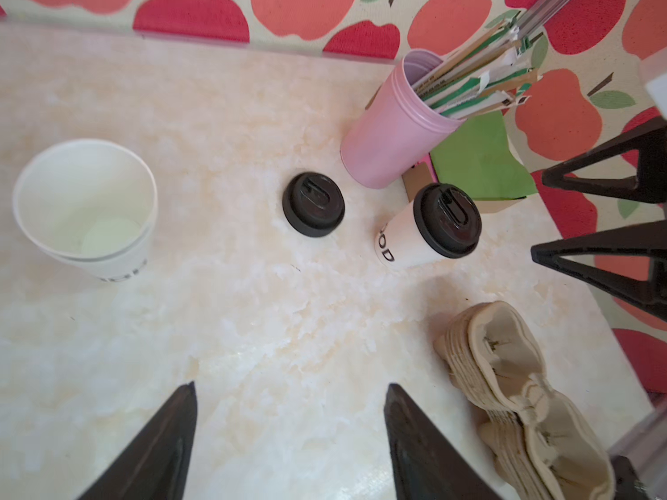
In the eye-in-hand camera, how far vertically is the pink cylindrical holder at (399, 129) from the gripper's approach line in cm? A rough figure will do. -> Up by 2cm.
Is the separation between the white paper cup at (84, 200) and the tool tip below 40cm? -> Yes.
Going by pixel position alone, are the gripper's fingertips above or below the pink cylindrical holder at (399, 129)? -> Below.
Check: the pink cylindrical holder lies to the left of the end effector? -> No.
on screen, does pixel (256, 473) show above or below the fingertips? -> Below.
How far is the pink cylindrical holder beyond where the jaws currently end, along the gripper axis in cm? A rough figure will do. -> 33cm.
